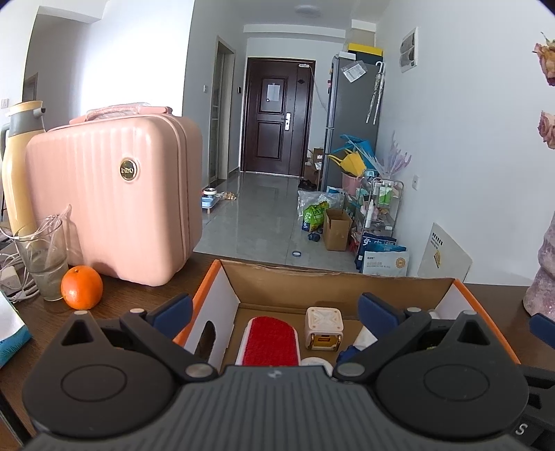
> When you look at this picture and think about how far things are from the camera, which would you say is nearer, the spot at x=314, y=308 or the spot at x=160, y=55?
Should be the spot at x=314, y=308.
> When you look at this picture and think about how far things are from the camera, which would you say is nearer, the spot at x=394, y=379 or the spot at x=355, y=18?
Should be the spot at x=394, y=379.
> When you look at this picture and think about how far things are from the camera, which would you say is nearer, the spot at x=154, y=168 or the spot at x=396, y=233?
Should be the spot at x=154, y=168.
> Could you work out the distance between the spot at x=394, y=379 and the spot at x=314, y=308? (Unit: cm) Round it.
My estimate is 25 cm.
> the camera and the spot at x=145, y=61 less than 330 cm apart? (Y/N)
Y
